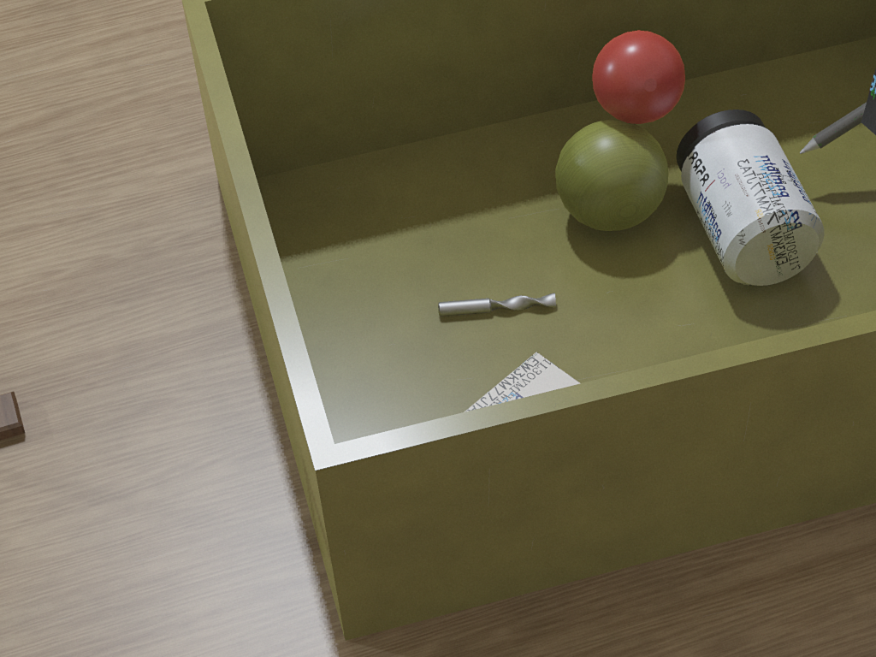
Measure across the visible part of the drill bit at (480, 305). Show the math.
Physical span ≈ 7.7 cm
Endpoints: (438, 309), (554, 300)
Span in the image = sqrt((554 - 438)^2 + (309 - 300)^2) = 116 px
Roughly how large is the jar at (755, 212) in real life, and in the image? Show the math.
Physical span ≈ 12.1 cm
Endpoints: (708, 116), (788, 277)
Span in the image = sqrt((788 - 708)^2 + (277 - 116)^2) = 180 px
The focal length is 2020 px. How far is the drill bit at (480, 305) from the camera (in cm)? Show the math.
Depth = focal length * physical span / span in the image = 2020 * 7.7 / 116 = 134.1 cm
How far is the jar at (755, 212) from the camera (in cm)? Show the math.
Depth = focal length * physical span / span in the image = 2020 * 12.1 / 180 = 135.8 cm
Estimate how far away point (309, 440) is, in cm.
106.8
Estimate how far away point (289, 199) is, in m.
1.416
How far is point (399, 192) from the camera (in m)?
1.415
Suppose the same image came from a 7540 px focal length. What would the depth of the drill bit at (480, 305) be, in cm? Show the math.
Depth = focal length * physical span / span in the image = 7540 * 7.7 / 116 = 500.5 cm
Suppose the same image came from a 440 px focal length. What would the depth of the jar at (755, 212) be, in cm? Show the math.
Depth = focal length * physical span / span in the image = 440 * 12.1 / 180 = 29.6 cm
